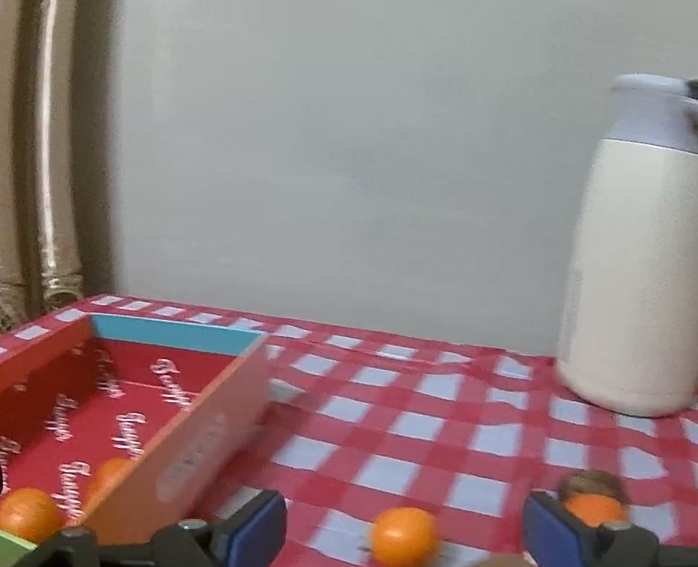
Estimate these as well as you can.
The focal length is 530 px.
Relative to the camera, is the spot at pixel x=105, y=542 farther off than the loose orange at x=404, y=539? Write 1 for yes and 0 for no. 0
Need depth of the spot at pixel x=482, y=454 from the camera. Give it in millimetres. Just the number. 324
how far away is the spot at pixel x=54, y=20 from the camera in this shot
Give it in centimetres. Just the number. 58.5
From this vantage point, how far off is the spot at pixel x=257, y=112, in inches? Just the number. 23.4
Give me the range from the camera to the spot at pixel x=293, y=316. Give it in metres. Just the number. 0.631
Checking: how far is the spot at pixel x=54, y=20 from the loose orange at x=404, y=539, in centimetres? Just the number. 74.2
